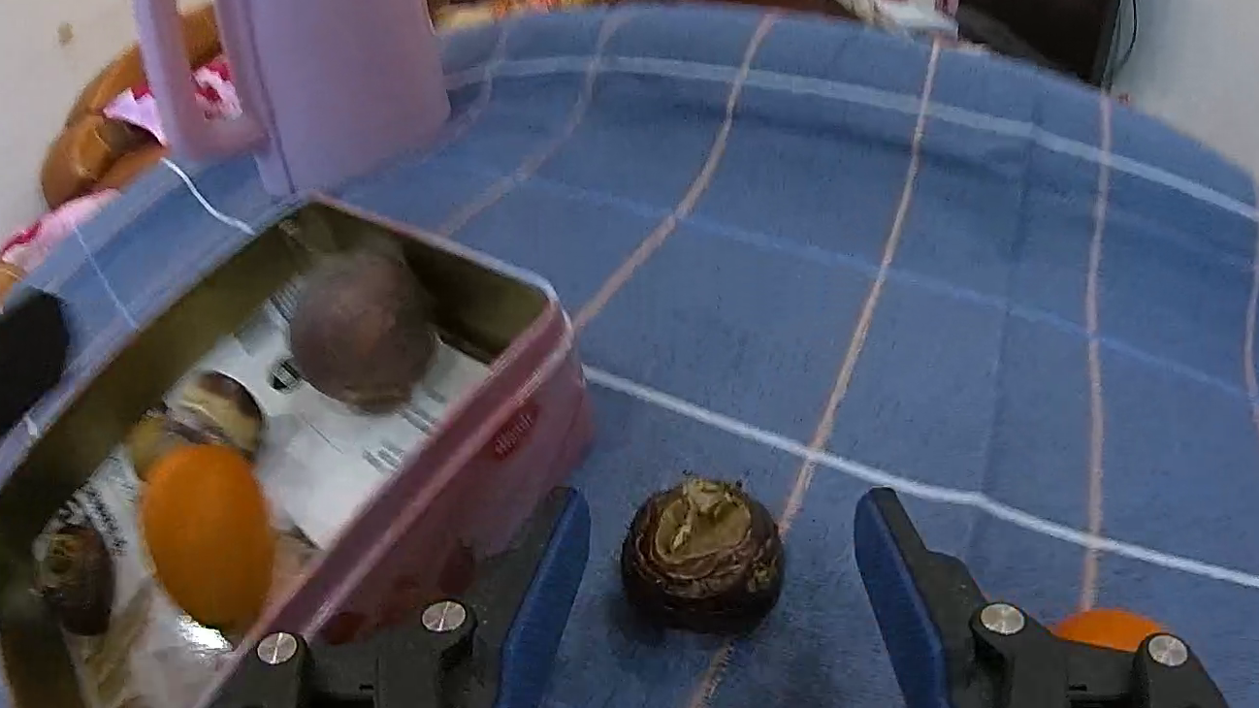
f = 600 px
1. For someone looking through this camera's viewfinder, is the large purple-brown round fruit seen at 363,334 on their left or right?
(A) left (B) right
(A) left
2. To move the large purple-brown round fruit seen at 363,334 toward the frame edge it is already nearest, should the wrist yaw left or right?
(A) left (B) right
(B) right
